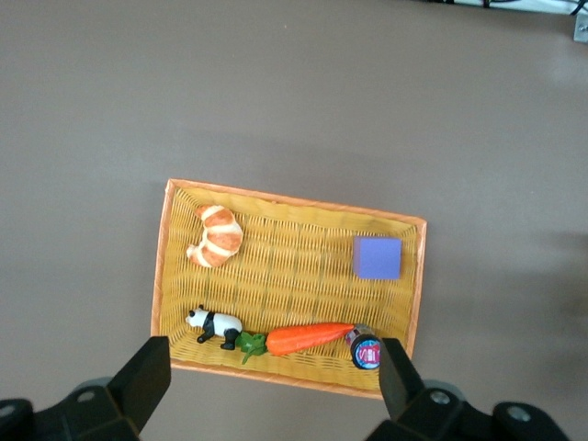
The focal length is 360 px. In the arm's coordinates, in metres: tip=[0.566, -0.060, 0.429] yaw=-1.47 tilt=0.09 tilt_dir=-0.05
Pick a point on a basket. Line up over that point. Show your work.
Basket: at (290, 276)
Where the gripper would land: (288, 262)
Gap right in the picture ≈ 0.004 m
Gap up in the picture ≈ -0.022 m
Picture right, in the arm's axes = (cos(yaw), sin(yaw)) = (cos(-1.47), sin(-1.47)) = (0.101, -0.995)
Picture up, in the arm's axes = (-sin(yaw), cos(yaw)) = (0.995, 0.101)
Move = gap right × picture right + gap up × picture up = 0.004 × (0.101, -0.995) + (-0.022) × (0.995, 0.101) = (-0.021, -0.006) m
Target = tip + move = (0.566, -0.060) + (-0.021, -0.006) = (0.545, -0.066) m
Distance to move = √((-0.021)² + (-0.006)²) = 0.022 m
Lined up to begin with (within 0.02 m)? 0.022 ≥ 0.02, so no
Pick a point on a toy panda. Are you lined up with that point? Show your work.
Toy panda: at (221, 325)
Where the gripper would land: (288, 262)
Gap right in the picture ≈ -0.107 m
Gap up in the picture ≈ -0.095 m
Picture right, in the arm's axes = (cos(yaw), sin(yaw)) = (cos(-1.47), sin(-1.47)) = (0.101, -0.995)
Picture up, in the arm's axes = (-sin(yaw), cos(yaw)) = (0.995, 0.101)
Move = gap right × picture right + gap up × picture up = -0.107 × (0.101, -0.995) + (-0.095) × (0.995, 0.101) = (-0.105, 0.097) m
Target = tip + move = (0.566, -0.060) + (-0.105, 0.097) = (0.461, 0.037) m
Distance to move = √((-0.105)² + 0.097²) = 0.143 m
Lined up (within 0.02 m)? 0.143 ≥ 0.02, so no
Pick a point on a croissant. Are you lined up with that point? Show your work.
Croissant: at (221, 241)
Where the gripper would land: (288, 262)
Gap right in the picture ≈ -0.098 m
Gap up in the picture ≈ 0.040 m
Picture right, in the arm's axes = (cos(yaw), sin(yaw)) = (cos(-1.47), sin(-1.47)) = (0.101, -0.995)
Picture up, in the arm's axes = (-sin(yaw), cos(yaw)) = (0.995, 0.101)
Move = gap right × picture right + gap up × picture up = -0.098 × (0.101, -0.995) + 0.040 × (0.995, 0.101) = (0.030, 0.102) m
Target = tip + move = (0.566, -0.060) + (0.030, 0.102) = (0.596, 0.042) m
Distance to move = √(0.030² + 0.102²) = 0.106 m
Lined up (within 0.02 m)? 0.106 ≥ 0.02, so no
